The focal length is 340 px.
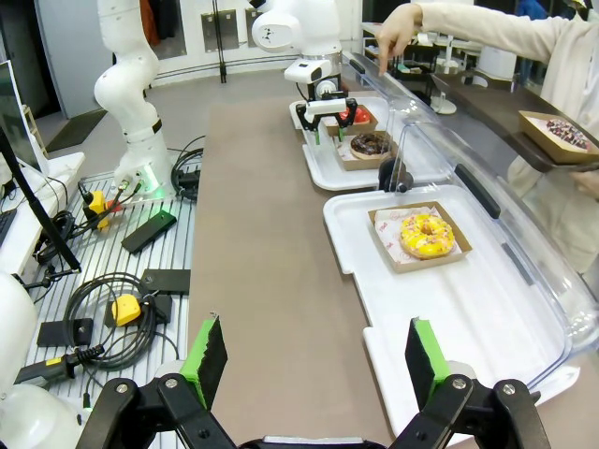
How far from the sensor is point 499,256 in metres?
0.53

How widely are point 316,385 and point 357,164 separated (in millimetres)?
473

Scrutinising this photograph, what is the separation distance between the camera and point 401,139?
1.781 feet

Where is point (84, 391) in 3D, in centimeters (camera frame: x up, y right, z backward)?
(-30.2, -40.9, -49.9)

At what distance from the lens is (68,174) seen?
947 mm

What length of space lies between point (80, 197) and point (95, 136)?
261.4cm

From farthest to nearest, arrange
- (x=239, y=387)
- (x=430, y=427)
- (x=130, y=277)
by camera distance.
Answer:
(x=130, y=277), (x=239, y=387), (x=430, y=427)

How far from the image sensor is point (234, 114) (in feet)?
3.22

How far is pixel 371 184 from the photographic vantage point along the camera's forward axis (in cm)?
65.8

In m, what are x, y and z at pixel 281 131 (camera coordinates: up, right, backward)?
(0.269, -0.052, -0.880)

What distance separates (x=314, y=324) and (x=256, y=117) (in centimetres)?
69.8

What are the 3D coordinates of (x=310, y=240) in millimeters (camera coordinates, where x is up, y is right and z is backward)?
(-15, 16, -583)

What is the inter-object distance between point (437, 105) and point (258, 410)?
3352 millimetres

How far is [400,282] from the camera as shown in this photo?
50.4 cm

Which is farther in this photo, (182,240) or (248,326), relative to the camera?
(182,240)

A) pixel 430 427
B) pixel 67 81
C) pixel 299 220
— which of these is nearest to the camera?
pixel 430 427

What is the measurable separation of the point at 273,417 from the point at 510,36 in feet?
2.70

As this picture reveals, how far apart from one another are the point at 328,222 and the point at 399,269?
14.6 cm

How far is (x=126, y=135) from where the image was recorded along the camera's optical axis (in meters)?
0.83

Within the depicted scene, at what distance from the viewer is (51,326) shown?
0.59 metres

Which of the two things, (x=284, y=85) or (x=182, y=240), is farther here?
(x=284, y=85)

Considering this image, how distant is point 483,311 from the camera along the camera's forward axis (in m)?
0.45

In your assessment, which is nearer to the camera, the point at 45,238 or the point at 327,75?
the point at 327,75
